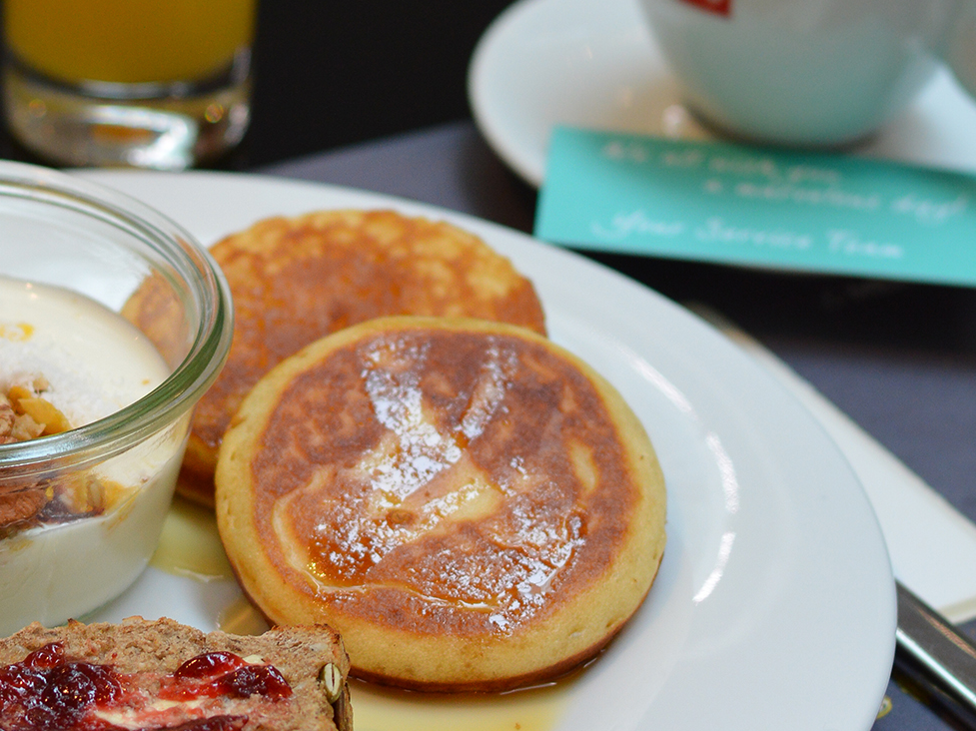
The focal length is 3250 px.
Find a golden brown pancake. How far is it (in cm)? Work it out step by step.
Pixel: (442, 499)
Endpoints: (221, 456), (663, 542)
Span in the image = √((663 - 221)² + (542 - 456)²) = 450 px
Actual span ≈ 8.4 cm
Depth = focal length · actual span / span in the image = 3250 · 8.4 / 450 = 60.7 cm
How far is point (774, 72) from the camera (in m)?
0.736
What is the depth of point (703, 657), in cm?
59.3
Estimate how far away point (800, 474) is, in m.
0.631
